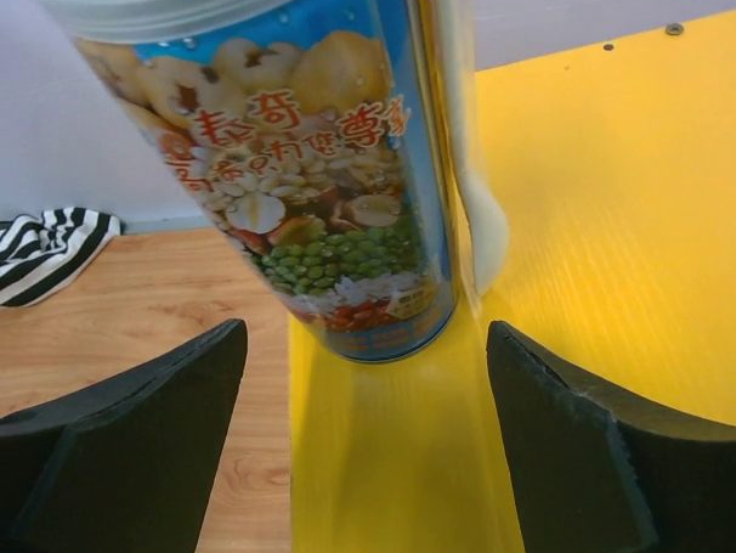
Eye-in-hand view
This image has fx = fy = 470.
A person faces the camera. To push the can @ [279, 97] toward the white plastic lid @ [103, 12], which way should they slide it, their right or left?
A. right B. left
A
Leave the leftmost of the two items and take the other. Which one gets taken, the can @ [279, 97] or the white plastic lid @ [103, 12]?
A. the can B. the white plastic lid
A
